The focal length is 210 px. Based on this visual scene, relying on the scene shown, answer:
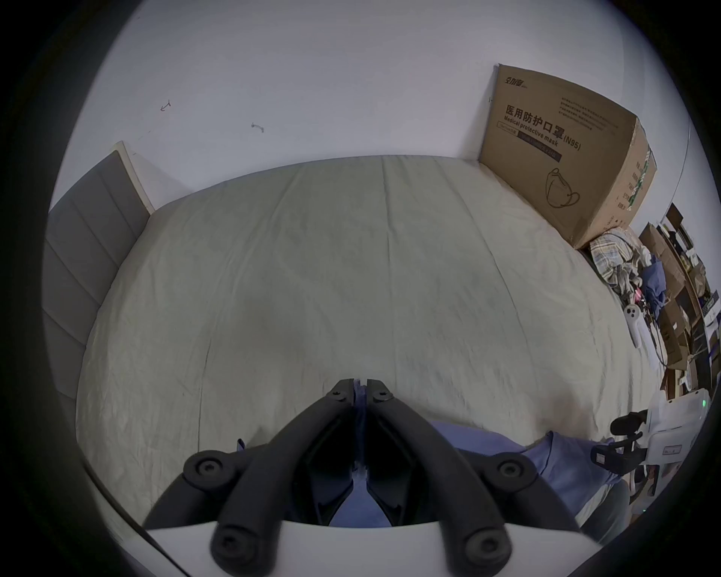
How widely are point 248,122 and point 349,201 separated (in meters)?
0.515

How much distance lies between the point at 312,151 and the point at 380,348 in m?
0.739

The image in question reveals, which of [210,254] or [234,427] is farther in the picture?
[210,254]

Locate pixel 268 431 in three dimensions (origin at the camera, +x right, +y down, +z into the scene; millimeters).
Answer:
(-112, 172, 204)

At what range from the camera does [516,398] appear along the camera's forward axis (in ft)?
0.719

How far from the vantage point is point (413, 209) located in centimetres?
47.1

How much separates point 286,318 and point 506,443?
0.351m

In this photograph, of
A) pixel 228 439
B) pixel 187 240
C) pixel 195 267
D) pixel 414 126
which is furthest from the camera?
pixel 414 126

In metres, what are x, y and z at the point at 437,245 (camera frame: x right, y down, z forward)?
(0.150, -0.086, 0.395)

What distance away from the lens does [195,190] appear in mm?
637

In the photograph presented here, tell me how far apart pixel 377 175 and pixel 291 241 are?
36.0 centimetres

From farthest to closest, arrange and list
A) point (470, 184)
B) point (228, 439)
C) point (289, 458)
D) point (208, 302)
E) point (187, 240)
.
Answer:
1. point (470, 184)
2. point (187, 240)
3. point (208, 302)
4. point (228, 439)
5. point (289, 458)

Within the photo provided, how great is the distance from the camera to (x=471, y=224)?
1.451ft

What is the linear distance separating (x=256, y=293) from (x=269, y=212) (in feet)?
0.827

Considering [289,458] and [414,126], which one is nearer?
[289,458]

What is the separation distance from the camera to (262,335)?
0.922 feet

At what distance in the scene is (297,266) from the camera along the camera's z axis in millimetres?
360

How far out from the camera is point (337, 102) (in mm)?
538

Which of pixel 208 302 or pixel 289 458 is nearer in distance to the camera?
pixel 289 458

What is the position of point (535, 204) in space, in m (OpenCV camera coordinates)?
(0.617, -0.299, 0.548)

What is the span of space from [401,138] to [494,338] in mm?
778

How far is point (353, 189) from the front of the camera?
52.8cm

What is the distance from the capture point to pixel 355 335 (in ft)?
0.932
